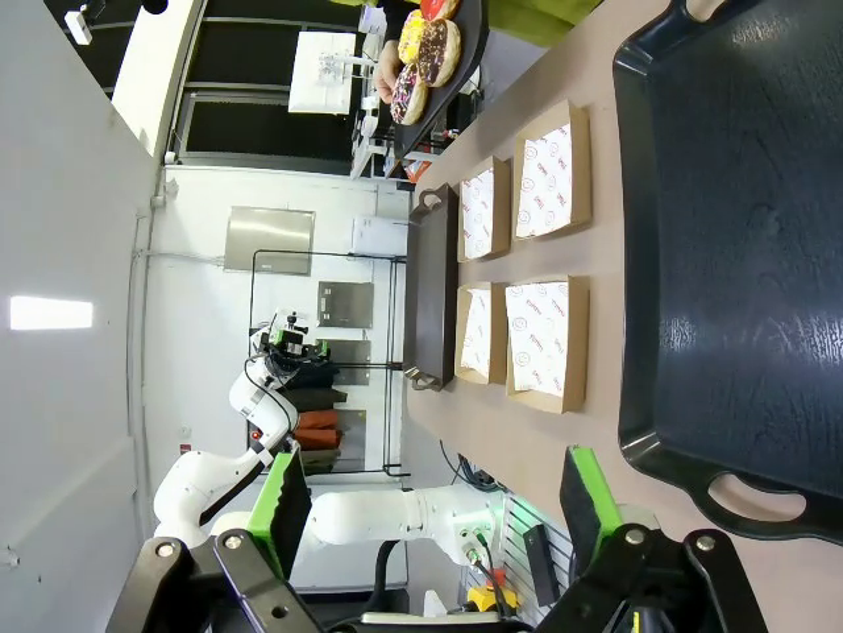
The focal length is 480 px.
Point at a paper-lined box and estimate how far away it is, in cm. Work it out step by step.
Location: (548, 306)
Edges: (546, 278), (546, 410)
Size in pixels = 410 - 278 = 132 px
True size ≈ 14.8 cm
Distance = focal length * true size / size in pixels = 480 * 14.8 / 132 = 53.8 cm
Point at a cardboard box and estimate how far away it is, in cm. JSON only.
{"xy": [572, 398], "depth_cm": 48.1}
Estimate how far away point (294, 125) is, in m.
4.196
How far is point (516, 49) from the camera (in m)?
2.399
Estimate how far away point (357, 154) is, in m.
3.454
